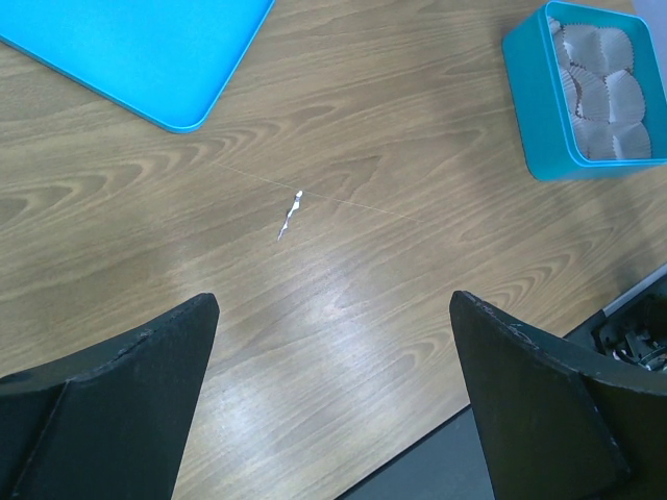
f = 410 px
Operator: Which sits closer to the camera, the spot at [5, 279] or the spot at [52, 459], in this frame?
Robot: spot at [52, 459]
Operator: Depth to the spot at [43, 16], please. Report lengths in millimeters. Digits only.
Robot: 297
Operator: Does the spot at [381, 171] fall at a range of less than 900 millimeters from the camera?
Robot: Yes
